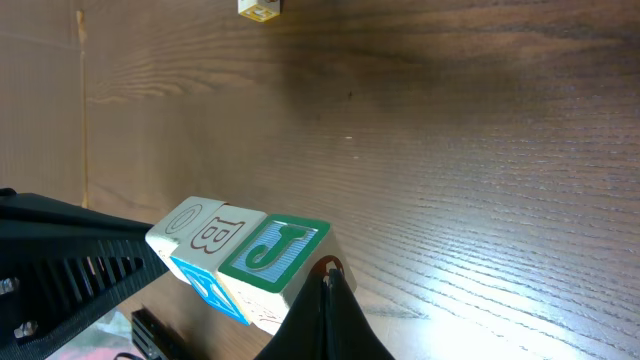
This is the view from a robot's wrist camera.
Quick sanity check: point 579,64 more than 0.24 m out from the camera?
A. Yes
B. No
B. No
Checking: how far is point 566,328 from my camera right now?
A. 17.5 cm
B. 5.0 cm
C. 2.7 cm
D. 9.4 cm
A. 17.5 cm
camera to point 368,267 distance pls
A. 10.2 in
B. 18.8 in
A. 10.2 in
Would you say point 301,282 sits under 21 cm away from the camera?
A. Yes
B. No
A. Yes
